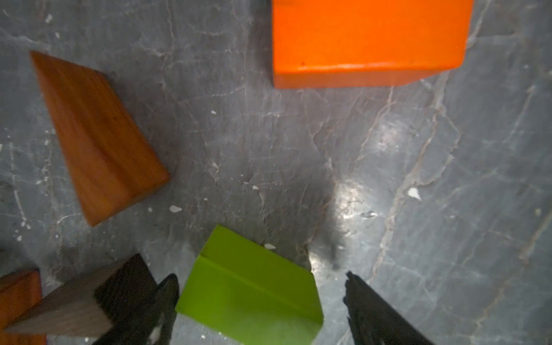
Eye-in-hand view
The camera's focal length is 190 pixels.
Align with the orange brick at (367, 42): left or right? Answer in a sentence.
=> It's right for the orange brick at (367, 42).
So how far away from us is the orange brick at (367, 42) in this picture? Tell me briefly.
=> Somewhere near 6.4 centimetres.
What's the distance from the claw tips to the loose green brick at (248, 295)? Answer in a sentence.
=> The loose green brick at (248, 295) is 1.4 centimetres away.
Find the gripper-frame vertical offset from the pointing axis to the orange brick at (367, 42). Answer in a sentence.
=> Moving 9.5 centimetres up aligns it.
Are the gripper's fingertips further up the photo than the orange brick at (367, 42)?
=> No.
